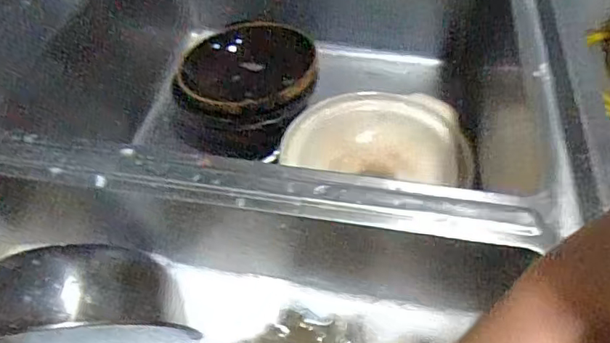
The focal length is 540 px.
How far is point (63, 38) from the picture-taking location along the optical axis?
71.2 centimetres

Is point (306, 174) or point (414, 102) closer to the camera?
point (306, 174)

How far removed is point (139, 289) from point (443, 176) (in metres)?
0.483

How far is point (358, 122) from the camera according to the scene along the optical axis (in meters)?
0.795

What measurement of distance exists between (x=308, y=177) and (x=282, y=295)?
0.465 feet

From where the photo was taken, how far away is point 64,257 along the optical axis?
446mm

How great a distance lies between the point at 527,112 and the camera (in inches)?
30.32

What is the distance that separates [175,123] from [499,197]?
0.499 m

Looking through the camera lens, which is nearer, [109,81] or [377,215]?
[377,215]

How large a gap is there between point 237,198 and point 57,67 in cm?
45.0

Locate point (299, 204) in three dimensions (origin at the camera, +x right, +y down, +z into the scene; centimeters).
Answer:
(-0.4, 2.7, 43.5)

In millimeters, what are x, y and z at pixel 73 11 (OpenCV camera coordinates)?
(-293, -203, 678)

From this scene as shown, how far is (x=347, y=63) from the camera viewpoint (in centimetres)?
95.2

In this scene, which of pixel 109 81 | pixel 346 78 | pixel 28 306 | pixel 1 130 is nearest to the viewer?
pixel 28 306

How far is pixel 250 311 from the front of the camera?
1.720 feet

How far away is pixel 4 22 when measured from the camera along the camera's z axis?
69.0 centimetres

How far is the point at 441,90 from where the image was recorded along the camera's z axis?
958 millimetres

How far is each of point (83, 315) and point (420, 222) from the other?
0.886 feet

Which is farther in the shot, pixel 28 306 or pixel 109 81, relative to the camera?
pixel 109 81

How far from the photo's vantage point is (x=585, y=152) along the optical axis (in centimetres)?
47.3

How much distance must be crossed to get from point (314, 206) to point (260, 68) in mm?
455

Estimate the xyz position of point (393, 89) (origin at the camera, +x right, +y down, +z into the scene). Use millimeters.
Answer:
(159, -149, 967)

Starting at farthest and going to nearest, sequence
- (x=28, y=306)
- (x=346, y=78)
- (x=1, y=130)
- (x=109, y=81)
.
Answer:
(x=346, y=78) > (x=109, y=81) > (x=1, y=130) > (x=28, y=306)
